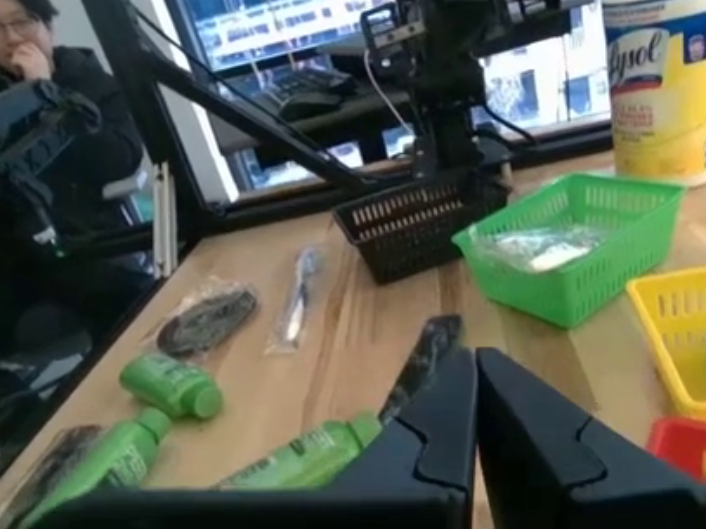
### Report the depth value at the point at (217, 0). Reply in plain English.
The point at (217, 0) has a depth from the camera of 331.9 cm.

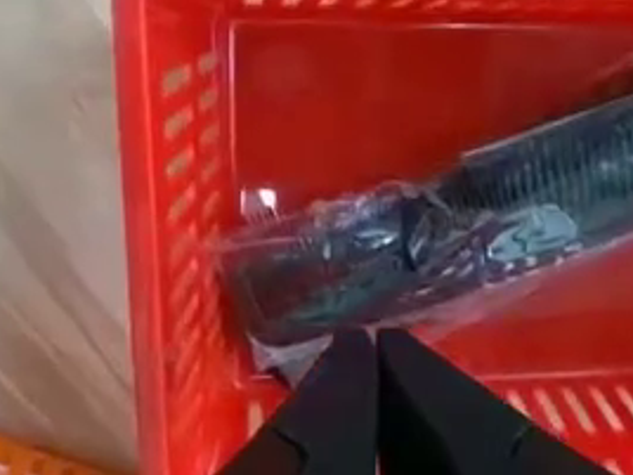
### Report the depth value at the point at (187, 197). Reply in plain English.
The point at (187, 197) has a depth from the camera of 13.3 cm.

